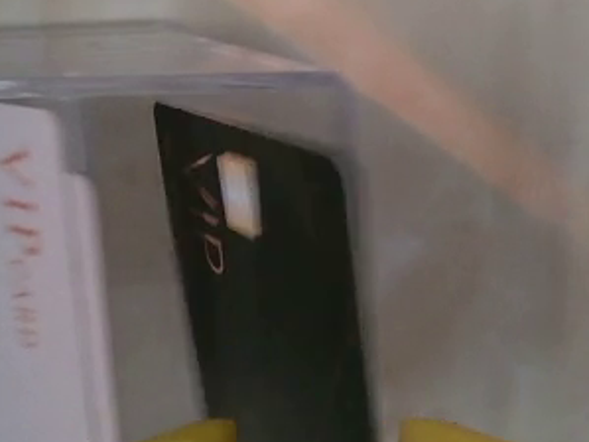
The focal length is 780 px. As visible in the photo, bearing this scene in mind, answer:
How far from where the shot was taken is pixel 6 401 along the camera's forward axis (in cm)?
12.3

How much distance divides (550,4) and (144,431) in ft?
0.427

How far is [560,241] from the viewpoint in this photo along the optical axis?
18.1cm

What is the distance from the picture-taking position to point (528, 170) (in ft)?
0.570

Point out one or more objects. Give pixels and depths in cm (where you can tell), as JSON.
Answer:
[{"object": "white card", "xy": [20, 275], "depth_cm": 11.1}, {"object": "dark card", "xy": [274, 314]}]

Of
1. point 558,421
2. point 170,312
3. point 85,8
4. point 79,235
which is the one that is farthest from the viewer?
point 558,421

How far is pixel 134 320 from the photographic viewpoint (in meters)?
0.170

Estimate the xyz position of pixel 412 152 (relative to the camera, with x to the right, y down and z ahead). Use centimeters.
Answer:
(2.6, -1.5, 16.8)

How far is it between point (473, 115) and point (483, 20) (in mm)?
20

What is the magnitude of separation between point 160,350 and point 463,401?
2.93 inches

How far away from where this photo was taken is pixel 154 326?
0.564 feet

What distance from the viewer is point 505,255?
0.590 ft

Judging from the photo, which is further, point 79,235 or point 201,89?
point 201,89

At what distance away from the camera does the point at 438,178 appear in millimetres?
171

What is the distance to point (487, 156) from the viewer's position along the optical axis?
0.171 meters

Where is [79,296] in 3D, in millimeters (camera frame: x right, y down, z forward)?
(-29, 10, 106)

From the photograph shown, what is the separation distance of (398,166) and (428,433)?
91 millimetres

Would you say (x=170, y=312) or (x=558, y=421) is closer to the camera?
(x=170, y=312)
